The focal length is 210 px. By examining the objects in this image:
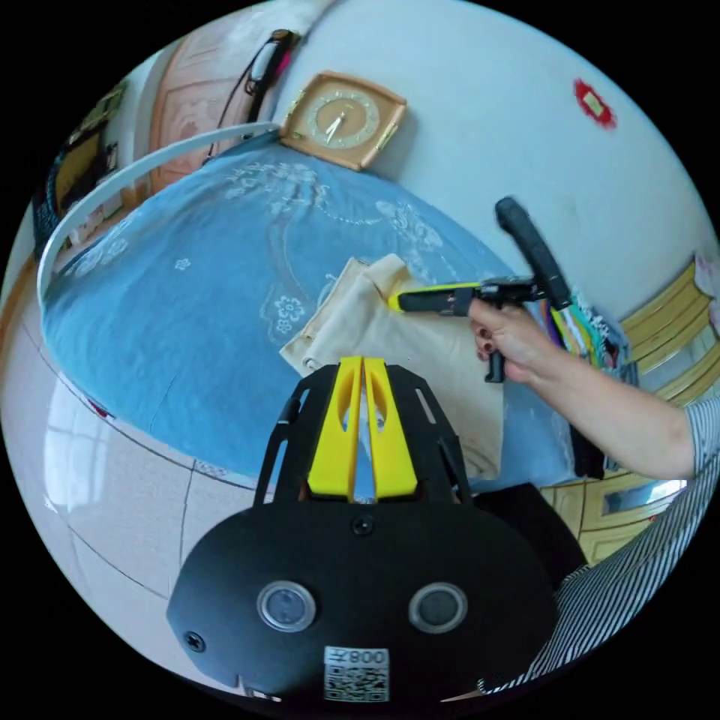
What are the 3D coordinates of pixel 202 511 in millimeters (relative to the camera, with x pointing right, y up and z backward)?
(-741, -674, -662)

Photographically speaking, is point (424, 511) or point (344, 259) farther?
point (344, 259)

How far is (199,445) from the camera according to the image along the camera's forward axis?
224 millimetres

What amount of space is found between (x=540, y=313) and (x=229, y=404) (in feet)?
5.85

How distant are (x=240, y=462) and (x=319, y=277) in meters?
0.37

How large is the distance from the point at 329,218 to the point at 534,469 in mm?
1010

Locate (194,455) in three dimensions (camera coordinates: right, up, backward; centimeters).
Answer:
(-22.8, -12.1, -21.7)

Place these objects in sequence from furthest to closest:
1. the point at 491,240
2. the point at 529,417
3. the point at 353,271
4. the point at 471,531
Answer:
1. the point at 491,240
2. the point at 529,417
3. the point at 353,271
4. the point at 471,531

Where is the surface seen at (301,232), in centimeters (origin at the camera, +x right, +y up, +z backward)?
(-15.3, 33.8, -45.8)

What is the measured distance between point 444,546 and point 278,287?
417 mm

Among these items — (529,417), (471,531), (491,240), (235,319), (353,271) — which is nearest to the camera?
(471,531)

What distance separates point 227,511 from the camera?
0.71 meters

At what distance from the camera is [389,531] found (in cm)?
4.6

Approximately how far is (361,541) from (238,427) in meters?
0.27

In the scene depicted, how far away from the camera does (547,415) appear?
66.6cm

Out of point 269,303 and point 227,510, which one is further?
point 227,510

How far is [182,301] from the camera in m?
0.27

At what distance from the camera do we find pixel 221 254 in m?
0.34

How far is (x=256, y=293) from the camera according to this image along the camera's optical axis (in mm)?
339

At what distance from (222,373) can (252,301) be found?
0.454ft

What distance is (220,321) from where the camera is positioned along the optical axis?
292mm

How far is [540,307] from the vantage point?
1202 millimetres

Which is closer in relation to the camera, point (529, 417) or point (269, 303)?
point (269, 303)
